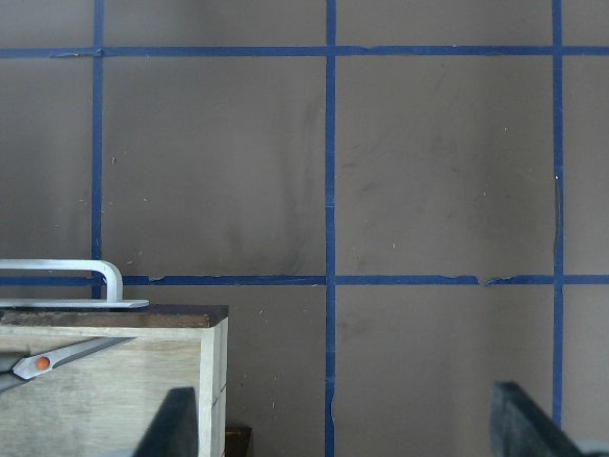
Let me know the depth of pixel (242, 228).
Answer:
Its depth is about 504 mm.
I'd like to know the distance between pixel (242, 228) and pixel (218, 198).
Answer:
I get 40 mm.
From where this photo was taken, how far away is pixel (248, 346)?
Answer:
It's roughly 506 mm from the lens.
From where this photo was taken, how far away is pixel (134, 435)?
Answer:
Close to 381 mm.
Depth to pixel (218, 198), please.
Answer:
Somewhere near 503 mm.
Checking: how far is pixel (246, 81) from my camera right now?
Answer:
500 mm or so.
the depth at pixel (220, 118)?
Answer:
It's 501 mm away.
